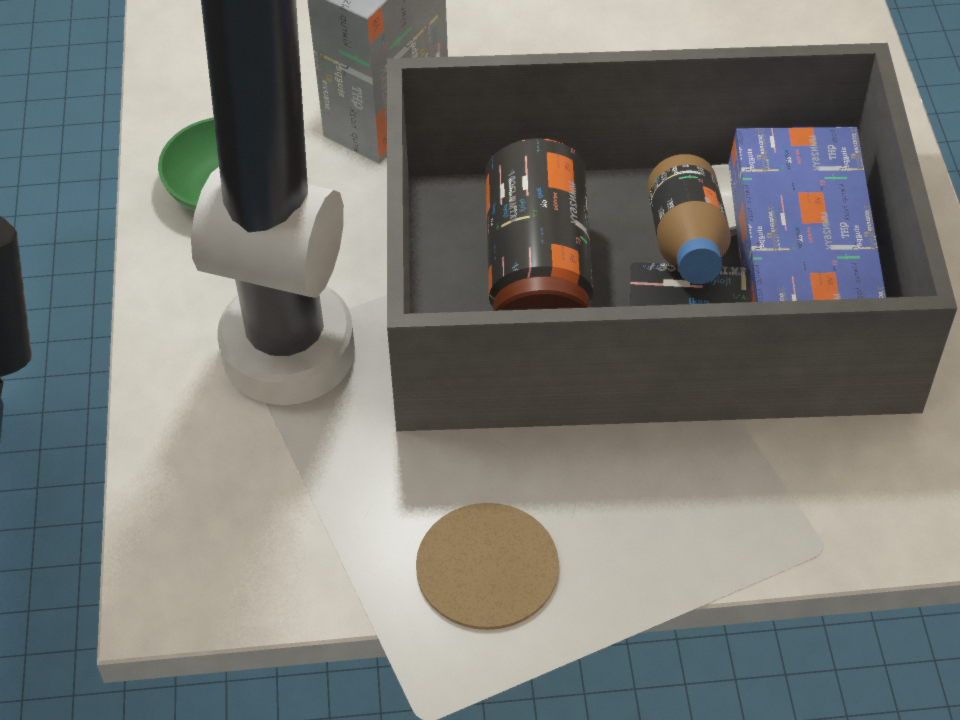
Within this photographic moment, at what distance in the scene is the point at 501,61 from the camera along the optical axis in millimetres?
1287

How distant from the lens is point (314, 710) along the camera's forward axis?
5.932ft

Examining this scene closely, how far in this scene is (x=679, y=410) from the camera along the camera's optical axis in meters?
1.22

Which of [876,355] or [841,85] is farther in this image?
[841,85]

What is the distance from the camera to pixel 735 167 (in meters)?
1.28

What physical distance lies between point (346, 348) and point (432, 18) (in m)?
0.29

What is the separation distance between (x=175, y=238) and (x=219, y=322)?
4.95 inches

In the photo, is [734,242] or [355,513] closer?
[355,513]

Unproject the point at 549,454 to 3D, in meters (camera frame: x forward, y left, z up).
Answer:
(1.214, -0.049, -0.067)

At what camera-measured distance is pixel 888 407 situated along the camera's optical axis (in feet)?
4.02

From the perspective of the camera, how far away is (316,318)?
4.000 ft

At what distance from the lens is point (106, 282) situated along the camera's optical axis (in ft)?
7.13

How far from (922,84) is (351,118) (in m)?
1.25

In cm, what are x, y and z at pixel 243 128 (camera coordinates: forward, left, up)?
(106.5, 14.7, 14.4)

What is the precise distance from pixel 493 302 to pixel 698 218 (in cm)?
15.7

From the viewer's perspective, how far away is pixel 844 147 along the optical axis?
1268 millimetres

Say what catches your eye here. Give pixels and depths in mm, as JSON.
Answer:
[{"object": "coaster", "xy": [487, 566], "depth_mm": 1154}, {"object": "box", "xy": [804, 214], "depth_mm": 1237}]

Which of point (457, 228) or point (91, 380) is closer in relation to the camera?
point (457, 228)
